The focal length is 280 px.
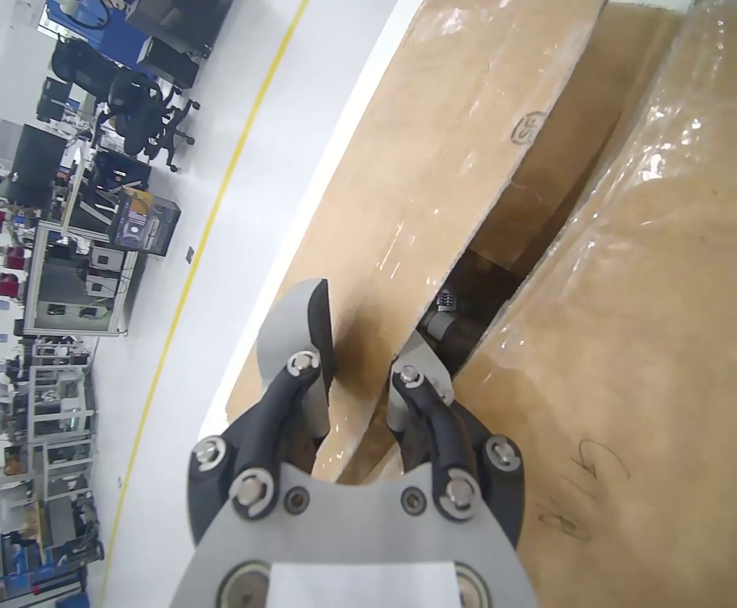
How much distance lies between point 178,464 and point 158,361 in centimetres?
91.7

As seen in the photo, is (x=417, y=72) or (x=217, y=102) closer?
(x=417, y=72)

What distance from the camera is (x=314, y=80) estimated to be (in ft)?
4.905

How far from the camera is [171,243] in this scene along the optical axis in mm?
2508

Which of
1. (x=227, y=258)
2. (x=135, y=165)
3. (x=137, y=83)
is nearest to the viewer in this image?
(x=227, y=258)

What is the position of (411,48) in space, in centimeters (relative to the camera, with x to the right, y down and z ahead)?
(3.0, -14.5, 14.5)

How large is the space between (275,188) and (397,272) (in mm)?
1710

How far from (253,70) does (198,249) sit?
4.618 feet

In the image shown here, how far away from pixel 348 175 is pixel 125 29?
4.427m

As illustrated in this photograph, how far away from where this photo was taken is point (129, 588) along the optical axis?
230.9 centimetres

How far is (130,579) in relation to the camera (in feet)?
7.542

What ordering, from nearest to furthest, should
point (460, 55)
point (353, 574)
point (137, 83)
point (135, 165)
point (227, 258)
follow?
1. point (353, 574)
2. point (460, 55)
3. point (227, 258)
4. point (137, 83)
5. point (135, 165)

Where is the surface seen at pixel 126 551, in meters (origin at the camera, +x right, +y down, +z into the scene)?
(-2.272, 2.400, 2.412)

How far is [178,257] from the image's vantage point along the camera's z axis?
2366 millimetres

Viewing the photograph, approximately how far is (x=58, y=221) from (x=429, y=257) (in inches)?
134.29

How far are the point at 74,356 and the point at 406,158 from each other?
5797 mm

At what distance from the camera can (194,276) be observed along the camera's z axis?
211.1cm

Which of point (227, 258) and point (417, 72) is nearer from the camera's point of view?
point (417, 72)

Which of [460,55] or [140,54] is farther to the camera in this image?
[140,54]

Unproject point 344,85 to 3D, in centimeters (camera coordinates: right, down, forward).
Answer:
(-6.7, -112.2, 134.0)

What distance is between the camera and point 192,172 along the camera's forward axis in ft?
7.843

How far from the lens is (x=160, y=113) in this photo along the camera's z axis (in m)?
2.388

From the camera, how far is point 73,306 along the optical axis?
268.3 centimetres
